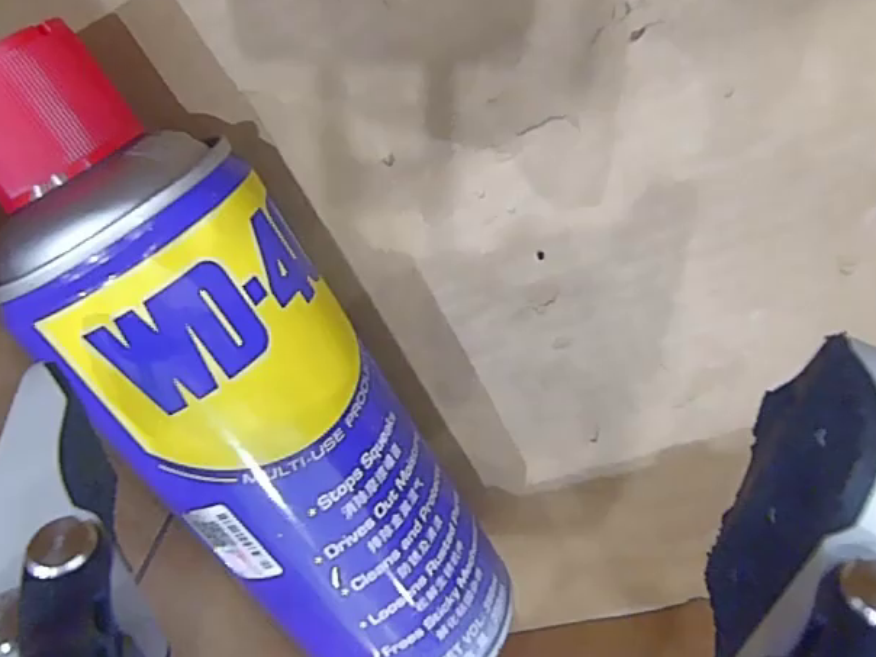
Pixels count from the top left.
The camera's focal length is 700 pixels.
<question>Tell me the width of the can in the real world. I need it in mm. Leave out the unit.</question>
<answer>57</answer>
<question>For this image, determine the depth of the red cap. I need it in mm. Leave out the unit.</question>
<answer>130</answer>
<question>How far is the red cap at (28, 110) located from the can at (157, 276) in mm? Leave out the unit.</question>
<answer>40</answer>
